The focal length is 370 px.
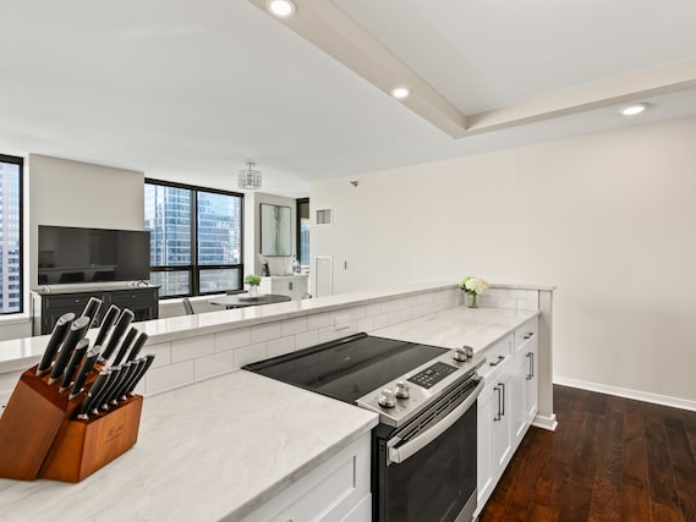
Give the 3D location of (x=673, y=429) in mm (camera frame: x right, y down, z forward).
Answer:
(2506, 1299, 2749)

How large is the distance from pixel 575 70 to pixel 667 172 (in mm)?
1588

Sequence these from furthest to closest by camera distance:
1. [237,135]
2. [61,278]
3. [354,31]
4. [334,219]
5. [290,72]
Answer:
[334,219], [61,278], [237,135], [290,72], [354,31]

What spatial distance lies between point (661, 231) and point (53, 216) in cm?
662

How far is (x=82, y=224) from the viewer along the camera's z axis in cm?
487

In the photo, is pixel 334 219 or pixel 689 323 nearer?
pixel 689 323

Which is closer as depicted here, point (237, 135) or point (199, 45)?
point (199, 45)

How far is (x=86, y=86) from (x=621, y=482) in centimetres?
435

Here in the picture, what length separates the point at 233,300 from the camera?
458 centimetres

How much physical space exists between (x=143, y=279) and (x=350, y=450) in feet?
16.8

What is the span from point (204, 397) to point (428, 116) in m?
2.63

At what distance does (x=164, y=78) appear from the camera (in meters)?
2.56

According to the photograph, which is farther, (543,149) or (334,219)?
(334,219)

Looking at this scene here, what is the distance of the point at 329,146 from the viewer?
4113 mm

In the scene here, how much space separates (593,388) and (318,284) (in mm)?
4097

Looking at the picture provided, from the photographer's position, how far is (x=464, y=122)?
3267 mm

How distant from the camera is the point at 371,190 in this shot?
548 cm

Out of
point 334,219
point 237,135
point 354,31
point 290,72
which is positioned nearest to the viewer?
point 354,31

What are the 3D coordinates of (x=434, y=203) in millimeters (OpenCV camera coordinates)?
(1144, -754, 4777)

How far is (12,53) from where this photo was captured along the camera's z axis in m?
2.25

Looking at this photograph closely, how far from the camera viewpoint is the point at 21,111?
315 cm

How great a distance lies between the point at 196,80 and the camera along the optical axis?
2.58 m

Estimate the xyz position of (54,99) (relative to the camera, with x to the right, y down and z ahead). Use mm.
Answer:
(-2257, -1244, 2894)
